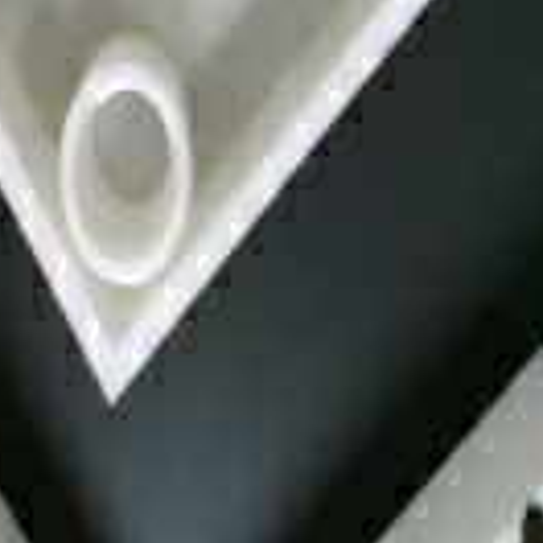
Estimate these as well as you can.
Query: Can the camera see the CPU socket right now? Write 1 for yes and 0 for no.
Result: 0
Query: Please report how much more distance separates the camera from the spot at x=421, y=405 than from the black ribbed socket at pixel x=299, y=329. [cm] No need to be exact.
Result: no black ribbed socket in view
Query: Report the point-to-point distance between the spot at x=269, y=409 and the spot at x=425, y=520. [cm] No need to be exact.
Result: 5 centimeters
